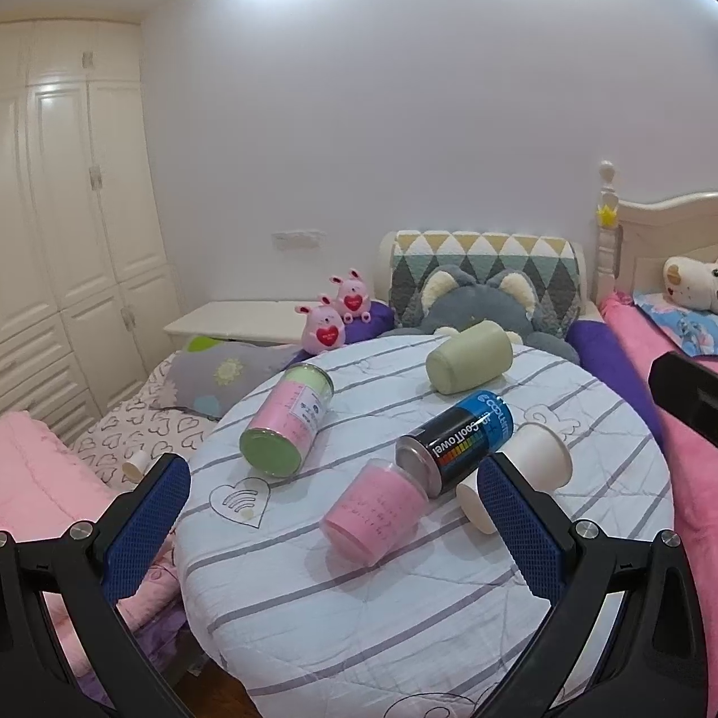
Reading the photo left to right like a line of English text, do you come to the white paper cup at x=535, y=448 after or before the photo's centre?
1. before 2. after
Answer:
2
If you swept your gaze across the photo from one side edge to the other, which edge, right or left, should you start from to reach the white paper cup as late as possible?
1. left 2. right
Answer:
1
